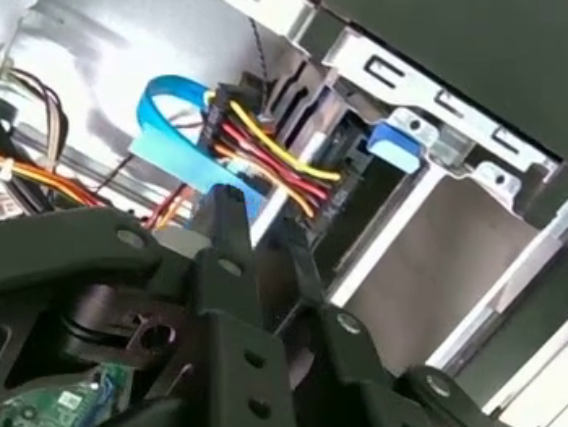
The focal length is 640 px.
Find which of the point at (463, 60) and the point at (328, 153) lies farther from the camera. Answer in a sentence.
Answer: When the point at (463, 60) and the point at (328, 153) are compared by camera distance, the farther is the point at (328, 153).
Given 3 in, is the point at (539, 10) nearer the camera than that? Answer yes or no.
Answer: No
Say how far the point at (257, 148) is from the point at (328, 51). Answer in a sentence.
Answer: Measured in 3D, the distance from the point at (257, 148) to the point at (328, 51) is 1.5 in.
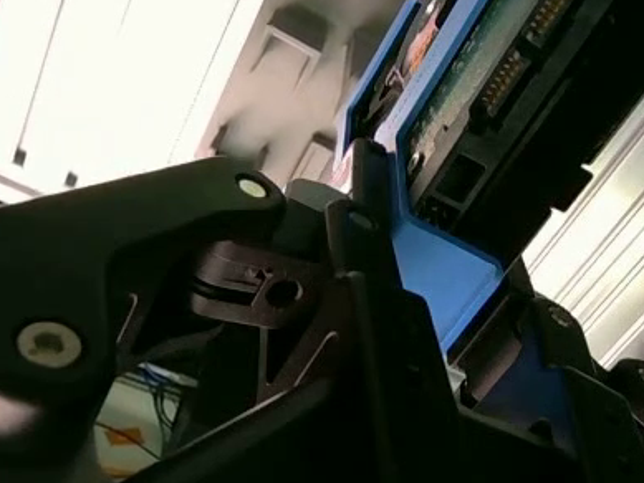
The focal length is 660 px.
Find which of the point at (596, 118) and the point at (161, 80) lies farther from the camera. Answer in a sentence.
Answer: When the point at (596, 118) and the point at (161, 80) are compared by camera distance, the farther is the point at (161, 80).
Given 2.4 in, is the point at (502, 65) nearer the camera than that? Answer yes or no.
Answer: No
Say how far the point at (480, 14) is from the point at (335, 35). Answer in a sentence.
Answer: Measured in 3D, the distance from the point at (480, 14) to the point at (335, 35) is 12.4 in.
